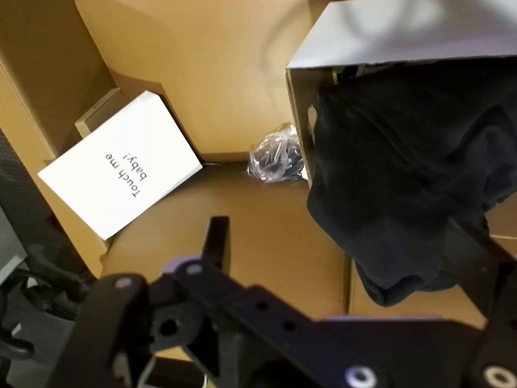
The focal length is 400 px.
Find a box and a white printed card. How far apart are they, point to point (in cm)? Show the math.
Box: pixel (367, 31), depth ~ 59.9 cm
White printed card: pixel (132, 160), depth ~ 91.9 cm
Offset in the image plane ~ 49.3 cm
Depth offset = 91.9 - 59.9 = 32.0 cm
Straight-line distance = sqrt(offset in the image plane**2 + depth offset**2) = sqrt(49.3**2 + 32.0**2) = 58.8 cm
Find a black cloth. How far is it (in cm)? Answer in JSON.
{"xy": [439, 132], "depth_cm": 49.3}
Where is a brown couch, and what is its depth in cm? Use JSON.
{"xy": [46, 52], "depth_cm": 80.4}
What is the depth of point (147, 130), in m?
0.913
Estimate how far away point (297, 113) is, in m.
0.631
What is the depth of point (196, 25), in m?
0.808
